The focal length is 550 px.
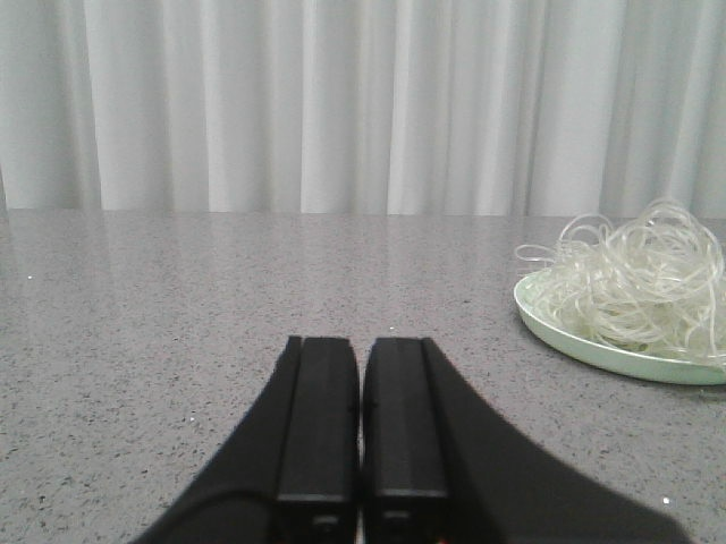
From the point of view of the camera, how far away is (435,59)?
76.0 centimetres

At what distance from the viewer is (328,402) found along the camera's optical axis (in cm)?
9.1

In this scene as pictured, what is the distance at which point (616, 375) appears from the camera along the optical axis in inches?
14.14

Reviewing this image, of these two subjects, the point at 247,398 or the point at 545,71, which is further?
the point at 545,71

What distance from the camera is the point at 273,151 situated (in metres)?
0.808

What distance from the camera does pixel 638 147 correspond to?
80.7 cm

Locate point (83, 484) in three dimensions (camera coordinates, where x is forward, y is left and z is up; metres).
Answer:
(0.257, 0.129, -0.109)

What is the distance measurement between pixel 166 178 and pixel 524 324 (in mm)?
593

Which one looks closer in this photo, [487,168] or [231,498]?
[231,498]

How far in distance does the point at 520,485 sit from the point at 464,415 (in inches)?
0.68

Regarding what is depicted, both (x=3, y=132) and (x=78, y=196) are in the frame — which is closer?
(x=3, y=132)

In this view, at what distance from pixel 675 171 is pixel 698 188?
0.052m

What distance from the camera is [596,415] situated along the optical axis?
0.315 meters

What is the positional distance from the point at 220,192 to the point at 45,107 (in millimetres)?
269

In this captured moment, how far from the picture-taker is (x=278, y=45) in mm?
763

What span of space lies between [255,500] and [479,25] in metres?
0.772

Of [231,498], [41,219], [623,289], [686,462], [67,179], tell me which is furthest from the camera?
[67,179]

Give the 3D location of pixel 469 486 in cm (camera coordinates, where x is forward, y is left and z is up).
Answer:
(7.0, -1.3, -3.0)

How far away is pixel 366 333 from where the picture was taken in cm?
41.6

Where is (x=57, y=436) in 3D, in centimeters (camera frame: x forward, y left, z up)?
(29.2, 15.9, -9.9)

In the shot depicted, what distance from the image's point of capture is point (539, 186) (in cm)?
82.9

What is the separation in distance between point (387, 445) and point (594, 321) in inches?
12.35

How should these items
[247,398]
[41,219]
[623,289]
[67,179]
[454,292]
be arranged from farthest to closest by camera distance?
[67,179] → [41,219] → [454,292] → [623,289] → [247,398]
